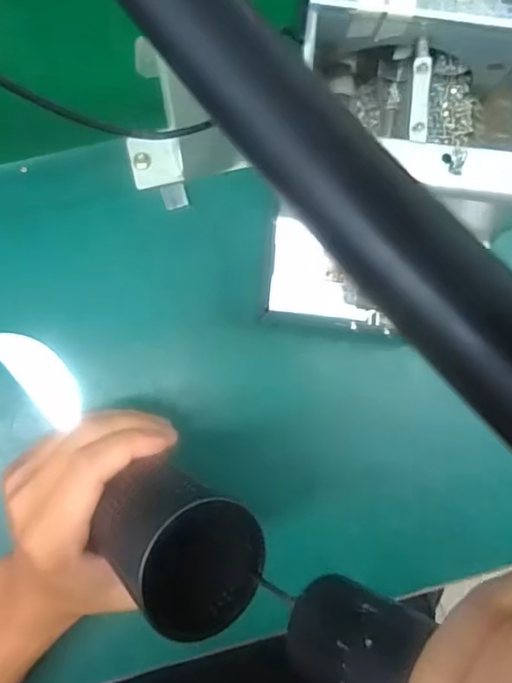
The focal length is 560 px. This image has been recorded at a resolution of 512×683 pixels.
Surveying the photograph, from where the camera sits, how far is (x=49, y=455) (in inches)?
11.03

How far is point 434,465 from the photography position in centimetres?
38.6

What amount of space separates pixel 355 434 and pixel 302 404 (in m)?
0.040

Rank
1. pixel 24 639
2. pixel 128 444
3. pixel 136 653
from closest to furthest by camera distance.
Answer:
1. pixel 128 444
2. pixel 24 639
3. pixel 136 653

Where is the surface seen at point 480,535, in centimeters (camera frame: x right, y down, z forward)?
(14.5, 12.4, 38.1)

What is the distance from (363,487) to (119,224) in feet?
0.807

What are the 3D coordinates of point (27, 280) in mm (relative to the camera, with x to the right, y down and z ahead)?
(-162, -44, 391)

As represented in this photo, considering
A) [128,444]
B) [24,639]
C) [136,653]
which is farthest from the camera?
[136,653]

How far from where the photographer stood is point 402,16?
0.837 ft

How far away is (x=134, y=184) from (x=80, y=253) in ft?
0.205

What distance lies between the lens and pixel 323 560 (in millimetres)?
382

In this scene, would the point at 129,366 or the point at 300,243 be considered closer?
the point at 300,243

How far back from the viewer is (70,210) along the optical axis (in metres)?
0.391

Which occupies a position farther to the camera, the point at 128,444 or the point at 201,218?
the point at 201,218

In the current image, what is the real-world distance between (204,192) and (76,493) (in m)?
0.221

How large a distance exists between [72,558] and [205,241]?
0.216 meters

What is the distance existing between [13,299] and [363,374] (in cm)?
24.9

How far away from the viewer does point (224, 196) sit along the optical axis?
0.385 m

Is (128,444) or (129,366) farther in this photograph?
(129,366)

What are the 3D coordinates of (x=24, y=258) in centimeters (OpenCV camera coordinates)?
(-16.4, -6.0, 39.2)

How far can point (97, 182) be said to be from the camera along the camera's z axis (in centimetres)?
38.8

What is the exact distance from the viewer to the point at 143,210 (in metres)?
0.388

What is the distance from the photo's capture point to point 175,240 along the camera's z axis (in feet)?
1.278
